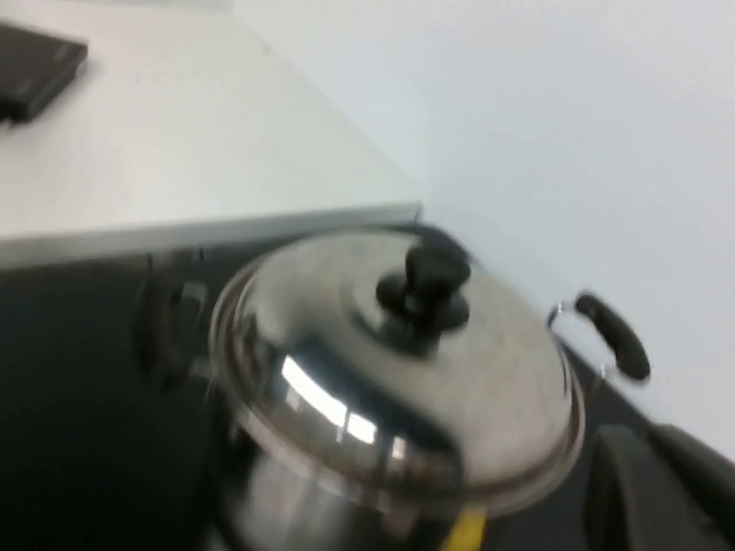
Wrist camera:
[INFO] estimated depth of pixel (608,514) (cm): 10
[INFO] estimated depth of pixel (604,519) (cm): 11
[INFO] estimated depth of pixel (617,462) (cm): 10
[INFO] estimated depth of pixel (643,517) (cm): 8
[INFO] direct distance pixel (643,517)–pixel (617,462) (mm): 16
